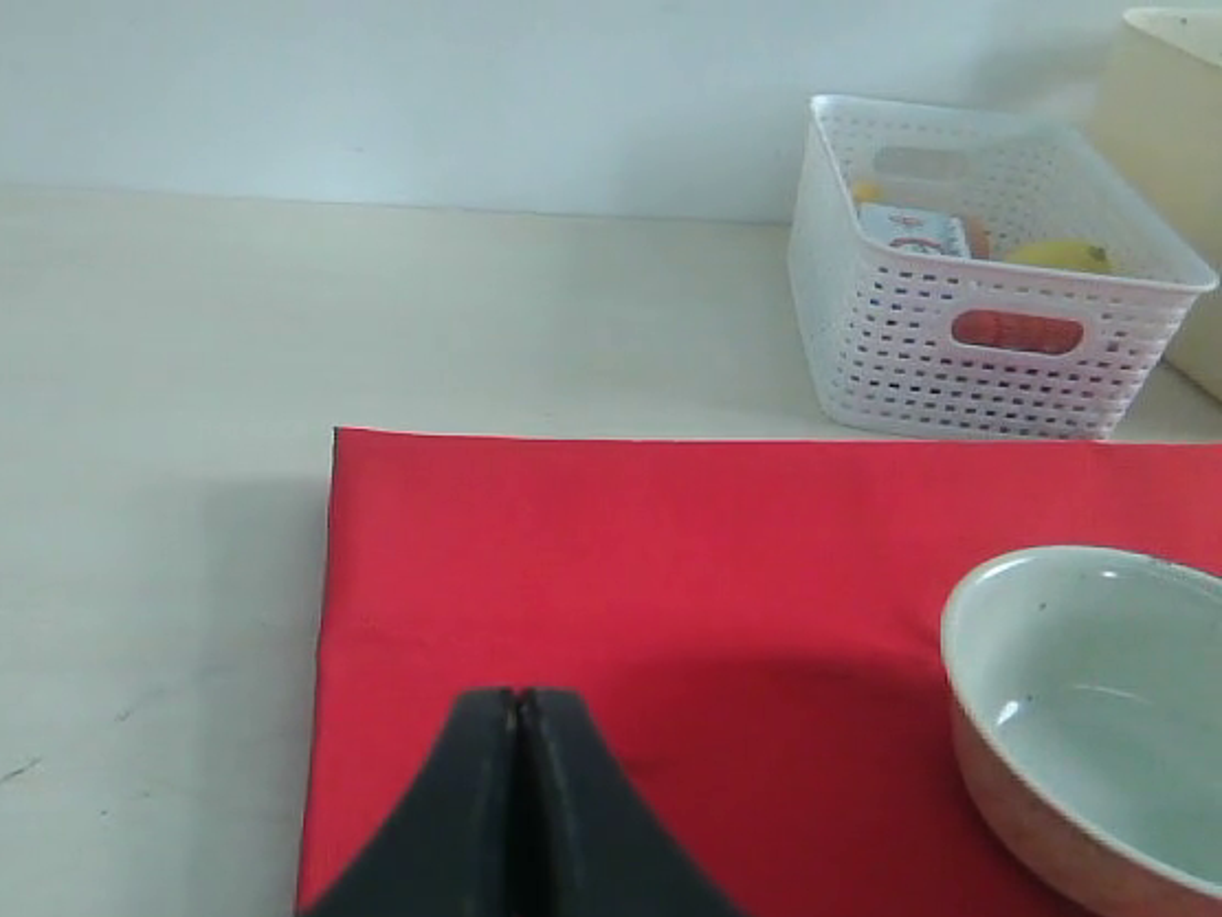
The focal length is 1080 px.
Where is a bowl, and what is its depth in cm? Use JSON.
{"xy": [1102, 728], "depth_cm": 34.2}
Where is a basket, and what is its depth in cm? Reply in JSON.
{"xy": [959, 330], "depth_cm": 45.7}
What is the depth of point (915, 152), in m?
0.624
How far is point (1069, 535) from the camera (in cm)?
41.3
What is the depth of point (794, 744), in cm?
32.9
